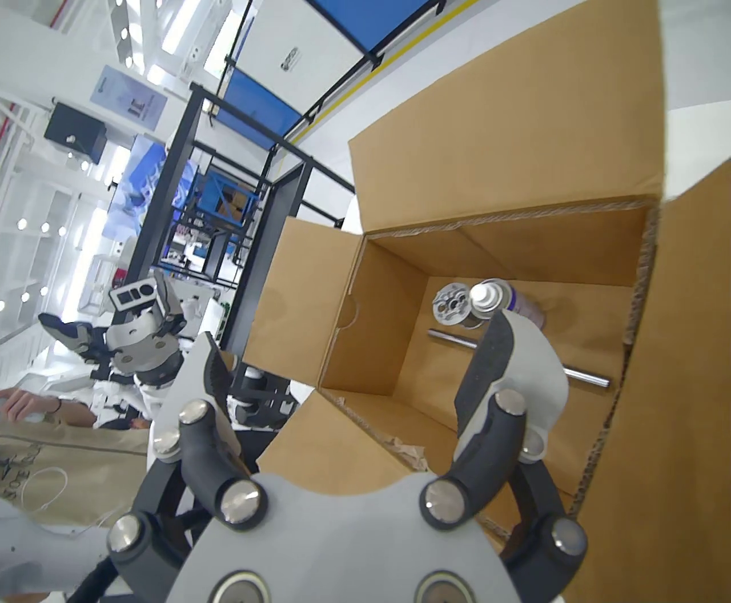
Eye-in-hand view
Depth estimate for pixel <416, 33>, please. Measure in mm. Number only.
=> 1999
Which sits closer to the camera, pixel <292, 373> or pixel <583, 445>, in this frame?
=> pixel <583, 445>
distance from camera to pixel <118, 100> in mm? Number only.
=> 2501
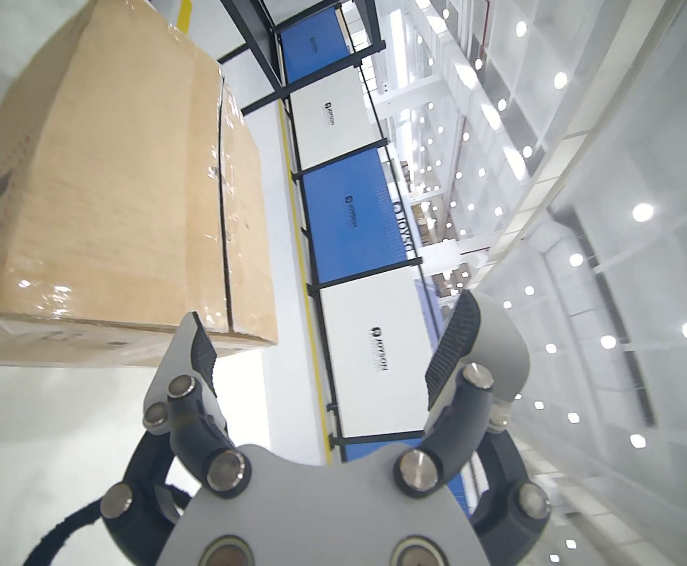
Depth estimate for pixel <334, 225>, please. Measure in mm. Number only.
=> 2708
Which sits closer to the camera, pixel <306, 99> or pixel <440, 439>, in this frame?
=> pixel <440, 439>
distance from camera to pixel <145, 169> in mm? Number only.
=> 177
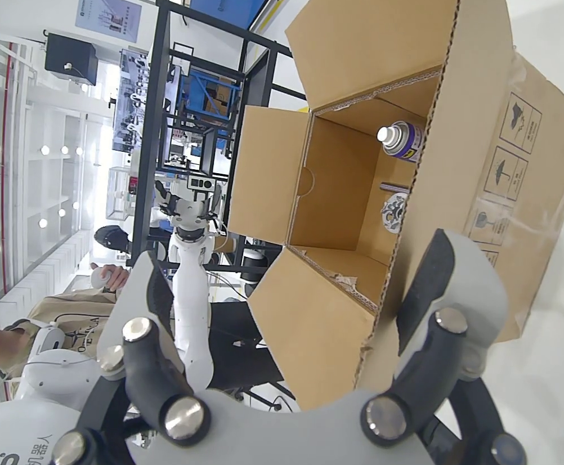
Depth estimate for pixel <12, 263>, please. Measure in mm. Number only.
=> 4242
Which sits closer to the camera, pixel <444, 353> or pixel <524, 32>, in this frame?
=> pixel <444, 353>
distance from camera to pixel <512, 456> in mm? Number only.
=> 55
